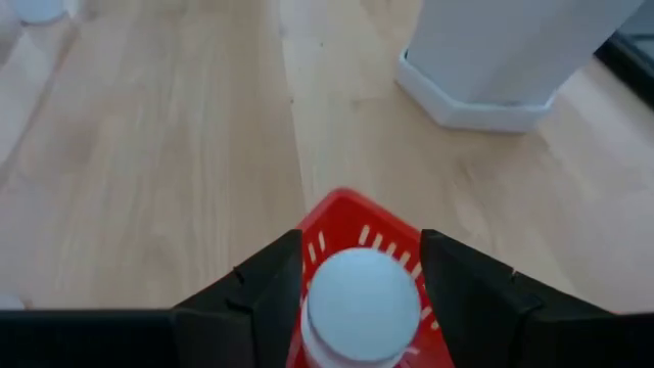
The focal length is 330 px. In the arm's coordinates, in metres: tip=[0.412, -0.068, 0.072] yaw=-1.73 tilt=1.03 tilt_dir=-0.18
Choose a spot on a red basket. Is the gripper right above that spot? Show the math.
Red basket: at (348, 223)
Spot straight below the gripper: (358, 247)
Offset right in the image ≈ -0.001 m
Offset up in the image ≈ 0.024 m
Image right, in the arm's axes = (cos(yaw), sin(yaw)) = (cos(-1.73), sin(-1.73)) = (-0.159, -0.987)
Image up, in the arm's axes = (-sin(yaw), cos(yaw)) = (0.987, -0.159)
Move = offset right · image right + offset up · image up = -0.001 · (-0.159, -0.987) + 0.024 · (0.987, -0.159) = (0.024, -0.003) m
Goal = tip + move = (0.412, -0.068) + (0.024, -0.003) = (0.436, -0.071) m
Length of the move = √(0.024² + (-0.003)²) = 0.024 m
Lined up (within 0.02 m)? 0.024 ≥ 0.02, so no
